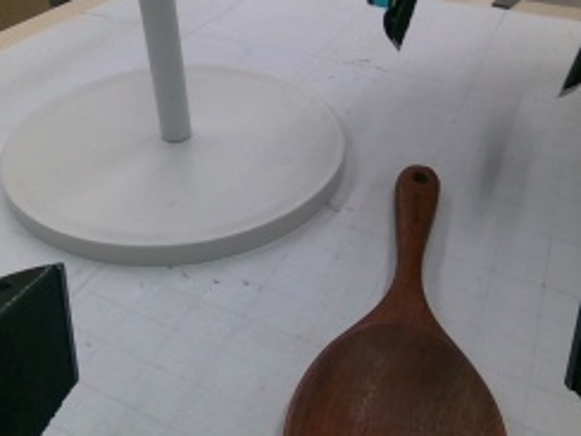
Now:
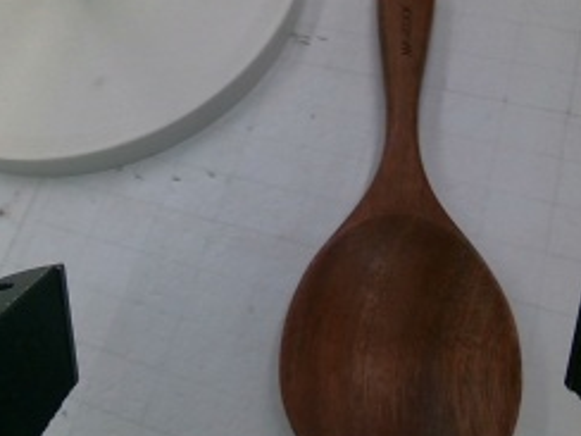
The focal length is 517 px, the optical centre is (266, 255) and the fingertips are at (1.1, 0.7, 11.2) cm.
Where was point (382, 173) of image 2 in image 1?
[390, 295]
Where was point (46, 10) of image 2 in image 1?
[142, 157]
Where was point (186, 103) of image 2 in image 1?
[238, 227]
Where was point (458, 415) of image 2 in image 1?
out of view
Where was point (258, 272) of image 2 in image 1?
[273, 360]
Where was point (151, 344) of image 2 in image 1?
[164, 403]
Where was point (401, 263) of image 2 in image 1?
[401, 364]
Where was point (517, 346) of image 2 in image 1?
out of view
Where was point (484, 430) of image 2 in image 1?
out of view
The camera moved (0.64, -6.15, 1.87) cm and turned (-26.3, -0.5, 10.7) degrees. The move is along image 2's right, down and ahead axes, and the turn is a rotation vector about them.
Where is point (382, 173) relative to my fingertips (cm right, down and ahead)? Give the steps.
Match in image 1: (390, 295)
Lens distortion: small
Without the rotation = (390, 295) rotated by (26.3, 0.5, -10.7) degrees = (388, 21)
Shift in y = 21 − 173 = -152 px
Pixels from centre = 21 − 255 = -234 px
Depth = (focal length × move down − pixels from centre × move ahead) ÷ shift = (517 × (-6.15) − (-234) × 1.87) ÷ (-152) = (-3179.55 − (-437.58)) ÷ (-152) = -2741.97 ÷ (-152) = 18.0 cm
Right of the camera = (x − centre x) × depth ÷ focal length = (382 − 266) × 18.0 ÷ 517 = 4.0 cm
Down from the camera = (y − centre y) × depth ÷ focal length = (173 − 255) × 18.0 ÷ 517 = -2.9 cm
From the fingertips = (right, down, depth) − fingertips = (4.0, -2.9, 18.0) − (1.1, 0.7, 11.2) = (2.9, -3.6, 6.8) cm
Would the fingertips close on that exact spot? no
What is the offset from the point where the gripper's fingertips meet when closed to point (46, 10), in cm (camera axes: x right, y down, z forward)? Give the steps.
Match in image 1: (142, 157)
Lens distortion: small
Without the rotation = (142, 157) rotated by (26.3, 0.5, -10.7) degrees = (76, -99)
Shift in y = -99 − 10 = -109 px
Pixels from centre = -99 − 255 = -354 px
Depth = (focal length × move down − pixels from centre × move ahead) ÷ shift = (517 × (-6.15) − (-354) × 1.87) ÷ (-109) = (-3179.55 − (-661.98)) ÷ (-109) = -2517.57 ÷ (-109) = 23.1 cm
Right of the camera ≈ -9.9 cm
Down from the camera ≈ -11.1 cm
From the fingertips = (right, down, depth) − fingertips = (-9.9, -11.1, 23.1) − (1.1, 0.7, 11.2) = (-11.0, -11.8, 11.9) cm
Would the fingertips close on that exact spot? no
